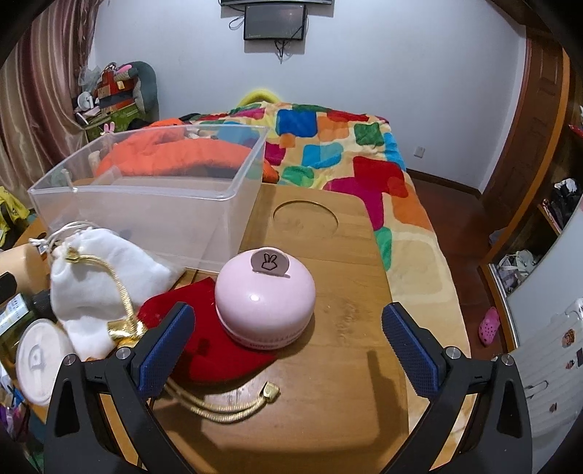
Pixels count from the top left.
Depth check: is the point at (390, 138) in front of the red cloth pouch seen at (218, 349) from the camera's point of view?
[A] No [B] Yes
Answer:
[A]
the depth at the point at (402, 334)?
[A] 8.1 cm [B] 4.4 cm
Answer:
[A]
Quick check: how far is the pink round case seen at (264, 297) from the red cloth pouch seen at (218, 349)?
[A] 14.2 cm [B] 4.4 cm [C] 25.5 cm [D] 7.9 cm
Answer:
[B]
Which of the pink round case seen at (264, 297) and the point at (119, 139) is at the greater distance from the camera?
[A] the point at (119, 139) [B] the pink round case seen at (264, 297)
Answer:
[A]
